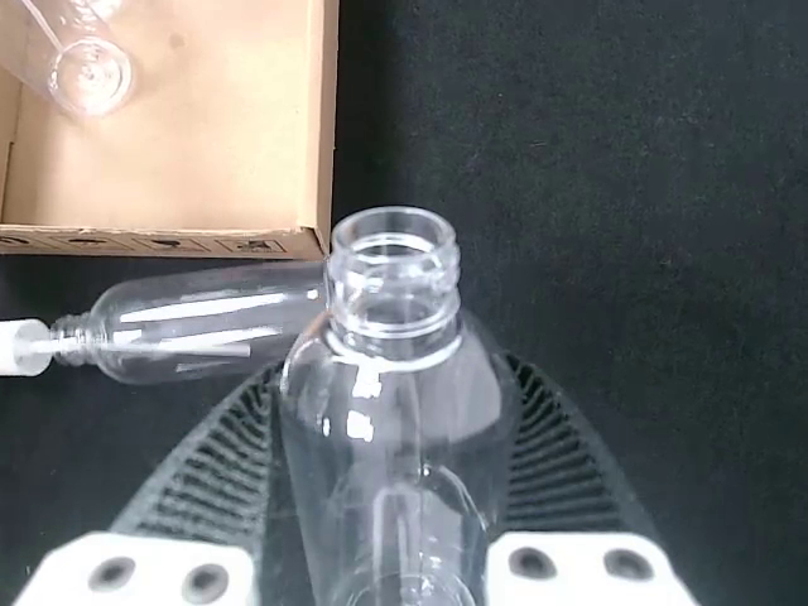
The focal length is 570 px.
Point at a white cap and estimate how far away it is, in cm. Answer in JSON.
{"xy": [20, 333], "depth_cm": 22.4}
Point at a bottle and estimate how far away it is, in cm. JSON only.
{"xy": [208, 322], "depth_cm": 23.5}
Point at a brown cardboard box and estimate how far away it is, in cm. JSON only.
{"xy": [211, 163], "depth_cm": 26.6}
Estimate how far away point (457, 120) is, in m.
0.26
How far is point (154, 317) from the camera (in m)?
0.24
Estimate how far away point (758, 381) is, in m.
0.24
